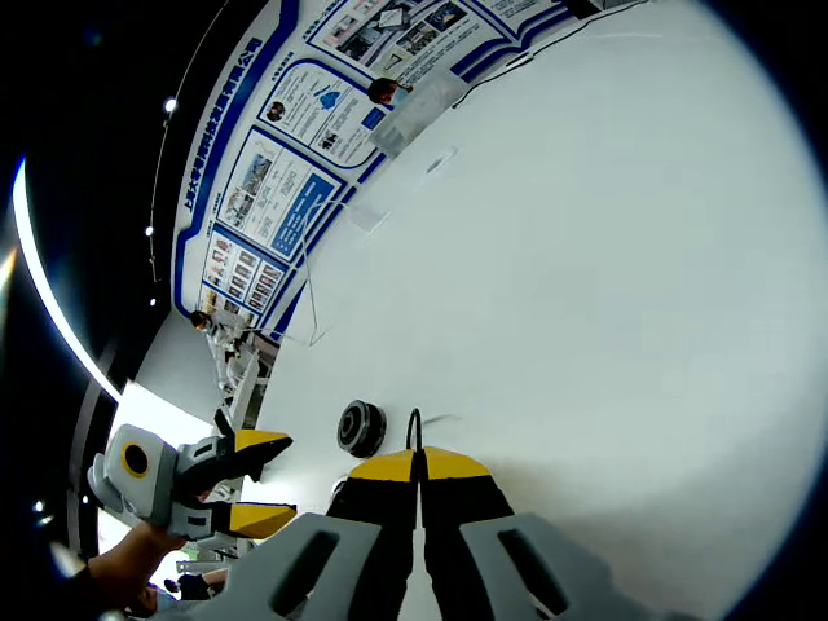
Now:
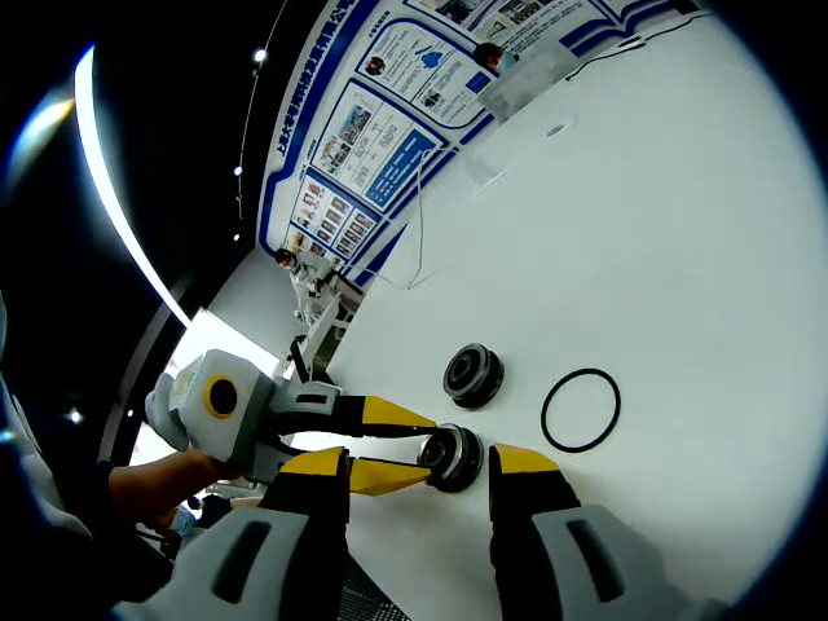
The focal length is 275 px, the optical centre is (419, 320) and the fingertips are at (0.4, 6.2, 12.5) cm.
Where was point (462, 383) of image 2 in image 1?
[350, 437]
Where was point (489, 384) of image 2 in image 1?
[374, 434]
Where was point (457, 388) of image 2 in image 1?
[347, 442]
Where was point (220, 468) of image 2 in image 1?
[162, 537]
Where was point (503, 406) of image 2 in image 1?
[389, 451]
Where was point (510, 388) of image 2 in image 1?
[394, 433]
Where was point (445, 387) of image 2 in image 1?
[339, 443]
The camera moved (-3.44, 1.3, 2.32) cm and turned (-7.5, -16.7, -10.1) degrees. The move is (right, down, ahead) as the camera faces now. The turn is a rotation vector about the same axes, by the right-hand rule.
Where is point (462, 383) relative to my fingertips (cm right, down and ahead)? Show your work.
In image 1: (350, 437)
Lens distortion: too large to triangulate
Depth by eye ≈ 17.5 cm
Right of the camera = (x - centre x) · depth / focal length = (462 - 419) · 17.5 / 275 = 2.7 cm
Down from the camera = (y - centre y) · depth / focal length = (383 - 320) · 17.5 / 275 = 4.0 cm
From the fingertips = (right, down, depth) - fingertips = (2.7, 4.0, 17.5) - (0.4, 6.2, 12.5) = (2.3, -2.2, 5.0) cm
Is that point where the fingertips would close? no
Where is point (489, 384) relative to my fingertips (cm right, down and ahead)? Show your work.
In image 1: (374, 434)
Lens distortion: too large to triangulate
Depth by eye ≈ 16.9 cm
Right of the camera ≈ 4.5 cm
Down from the camera ≈ 4.1 cm
From the fingertips = (right, down, depth) - fingertips = (4.5, 4.1, 16.9) - (0.4, 6.2, 12.5) = (4.1, -2.1, 4.4) cm
Is that point where the fingertips would close? no
